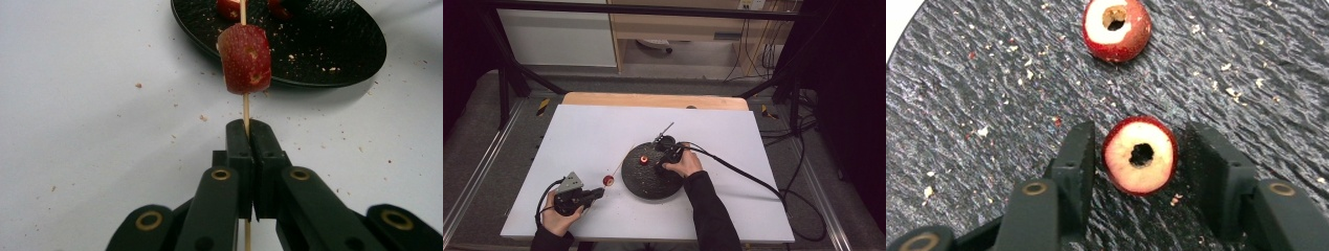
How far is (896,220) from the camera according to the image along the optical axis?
12.2 centimetres

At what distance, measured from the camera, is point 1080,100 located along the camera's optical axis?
12.7cm

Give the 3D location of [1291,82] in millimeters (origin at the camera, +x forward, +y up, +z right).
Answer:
(106, 18, 75)

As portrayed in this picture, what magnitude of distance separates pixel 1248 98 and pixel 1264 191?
0.062 metres

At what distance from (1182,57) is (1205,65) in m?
0.011

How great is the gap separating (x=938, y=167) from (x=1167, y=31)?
0.406ft

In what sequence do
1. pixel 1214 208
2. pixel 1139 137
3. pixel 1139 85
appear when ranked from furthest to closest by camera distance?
pixel 1139 85 → pixel 1139 137 → pixel 1214 208

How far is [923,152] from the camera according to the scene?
0.421ft

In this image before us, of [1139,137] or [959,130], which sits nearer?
[1139,137]

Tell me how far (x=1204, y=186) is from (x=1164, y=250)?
0.048 meters

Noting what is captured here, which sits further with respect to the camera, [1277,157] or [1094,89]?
[1094,89]

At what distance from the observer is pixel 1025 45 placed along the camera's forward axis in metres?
0.131

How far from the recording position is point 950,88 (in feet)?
0.432

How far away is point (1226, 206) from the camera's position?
0.069 meters

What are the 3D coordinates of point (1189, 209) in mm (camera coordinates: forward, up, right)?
(114, -36, 35)

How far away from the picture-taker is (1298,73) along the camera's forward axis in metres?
0.105

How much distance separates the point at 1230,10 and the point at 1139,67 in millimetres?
46

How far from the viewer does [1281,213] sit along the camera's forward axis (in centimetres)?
5.5

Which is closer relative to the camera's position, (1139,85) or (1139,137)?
(1139,137)

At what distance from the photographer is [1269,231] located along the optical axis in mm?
54

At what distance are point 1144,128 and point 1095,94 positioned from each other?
0.117 feet

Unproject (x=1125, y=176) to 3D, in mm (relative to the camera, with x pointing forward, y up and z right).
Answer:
(102, -19, 7)

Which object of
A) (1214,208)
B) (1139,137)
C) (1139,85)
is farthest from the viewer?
(1139,85)
